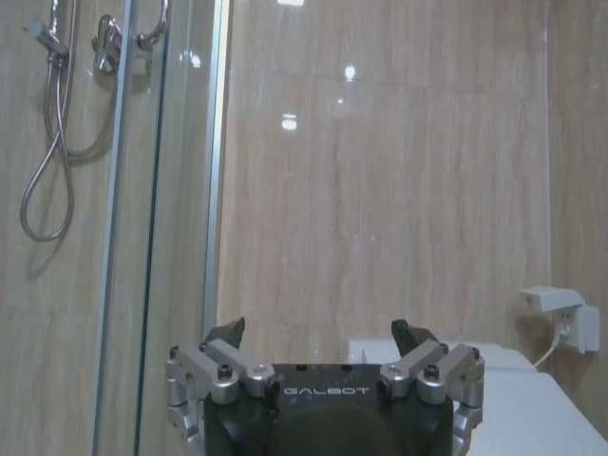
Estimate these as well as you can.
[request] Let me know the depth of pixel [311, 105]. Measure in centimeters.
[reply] 85 cm
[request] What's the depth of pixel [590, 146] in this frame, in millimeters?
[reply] 804 mm
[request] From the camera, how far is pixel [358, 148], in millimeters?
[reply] 846 mm
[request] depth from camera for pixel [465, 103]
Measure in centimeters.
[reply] 89 cm
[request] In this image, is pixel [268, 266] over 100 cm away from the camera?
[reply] no
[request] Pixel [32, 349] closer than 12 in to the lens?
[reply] no
